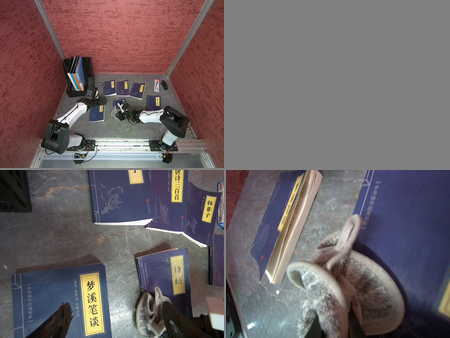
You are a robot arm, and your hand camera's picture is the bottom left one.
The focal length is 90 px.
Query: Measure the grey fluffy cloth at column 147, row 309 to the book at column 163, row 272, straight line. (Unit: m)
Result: Best guess: 0.097 m.
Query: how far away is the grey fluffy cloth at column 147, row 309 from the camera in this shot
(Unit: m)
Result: Roughly 0.194 m.
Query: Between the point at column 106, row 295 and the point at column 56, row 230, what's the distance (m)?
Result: That's roughly 0.135 m.
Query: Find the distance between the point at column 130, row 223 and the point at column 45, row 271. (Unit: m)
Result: That's roughly 0.175 m.
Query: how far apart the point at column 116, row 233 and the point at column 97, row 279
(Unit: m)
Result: It's about 0.101 m.
